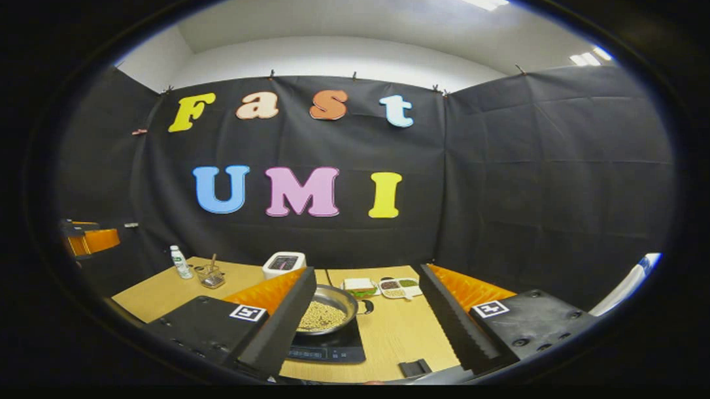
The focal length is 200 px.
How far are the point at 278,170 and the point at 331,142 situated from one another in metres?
0.33

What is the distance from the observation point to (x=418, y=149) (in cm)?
103.8

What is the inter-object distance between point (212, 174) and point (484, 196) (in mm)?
1464

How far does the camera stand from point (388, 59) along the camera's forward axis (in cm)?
103.2

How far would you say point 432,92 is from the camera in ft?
3.39

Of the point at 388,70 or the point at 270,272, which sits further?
the point at 388,70

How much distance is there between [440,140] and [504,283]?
98.0 cm

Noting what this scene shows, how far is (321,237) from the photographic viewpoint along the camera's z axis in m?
1.04

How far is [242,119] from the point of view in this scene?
938 mm

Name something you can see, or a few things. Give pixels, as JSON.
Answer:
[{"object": "steel pot", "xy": [327, 313]}, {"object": "small black block", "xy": [415, 366]}, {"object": "small dark handle", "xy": [368, 305]}, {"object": "wire holder", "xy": [210, 275]}, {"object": "divided snack tray", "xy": [399, 286]}, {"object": "black induction cooktop", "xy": [330, 349]}]

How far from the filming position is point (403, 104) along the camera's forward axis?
3.330 ft

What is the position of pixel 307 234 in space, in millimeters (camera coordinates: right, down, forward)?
(-256, 210, 1032)

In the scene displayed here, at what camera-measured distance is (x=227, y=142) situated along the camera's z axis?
914 mm

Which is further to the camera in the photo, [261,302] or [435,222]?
[435,222]

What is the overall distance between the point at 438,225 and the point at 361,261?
505mm

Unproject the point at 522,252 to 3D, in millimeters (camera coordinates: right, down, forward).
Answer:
(752, 272, 600)

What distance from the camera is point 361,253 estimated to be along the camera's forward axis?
1.05m

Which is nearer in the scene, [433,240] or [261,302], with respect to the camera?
[261,302]
